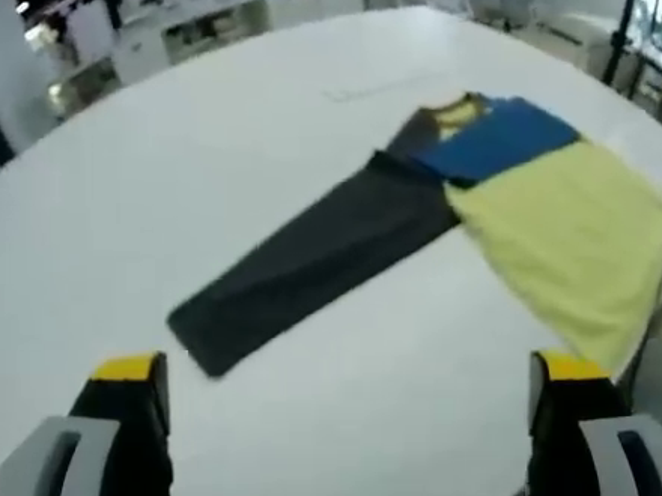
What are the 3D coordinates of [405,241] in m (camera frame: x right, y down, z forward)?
(0.077, -0.007, 0.326)

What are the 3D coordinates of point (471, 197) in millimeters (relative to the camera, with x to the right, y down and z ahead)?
(167, -58, 350)

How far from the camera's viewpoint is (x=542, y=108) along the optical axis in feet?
1.50

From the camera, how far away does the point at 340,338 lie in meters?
0.27

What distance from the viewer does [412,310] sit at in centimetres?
28.1

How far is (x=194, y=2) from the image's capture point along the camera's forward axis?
1.57m

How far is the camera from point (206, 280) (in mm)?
321

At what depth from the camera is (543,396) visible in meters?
0.07

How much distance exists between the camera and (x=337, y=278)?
30.8 cm

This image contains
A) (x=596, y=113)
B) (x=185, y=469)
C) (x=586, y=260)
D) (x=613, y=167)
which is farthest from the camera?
(x=596, y=113)

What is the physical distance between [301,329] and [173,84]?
0.76 metres

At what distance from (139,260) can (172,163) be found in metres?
0.19

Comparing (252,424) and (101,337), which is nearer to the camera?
(252,424)

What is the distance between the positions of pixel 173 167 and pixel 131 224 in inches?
4.76

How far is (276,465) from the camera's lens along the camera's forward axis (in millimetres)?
209

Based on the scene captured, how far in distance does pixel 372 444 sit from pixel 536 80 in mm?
773

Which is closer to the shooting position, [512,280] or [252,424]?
[252,424]

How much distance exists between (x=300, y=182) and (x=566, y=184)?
0.37 m

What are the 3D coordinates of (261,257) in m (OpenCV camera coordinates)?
(-0.074, 0.011, 0.332)

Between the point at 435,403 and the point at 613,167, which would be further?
the point at 613,167

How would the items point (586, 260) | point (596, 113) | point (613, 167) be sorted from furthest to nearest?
point (596, 113) → point (613, 167) → point (586, 260)

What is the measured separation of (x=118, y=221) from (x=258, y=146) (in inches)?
9.61

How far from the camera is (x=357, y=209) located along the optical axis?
35.9 centimetres
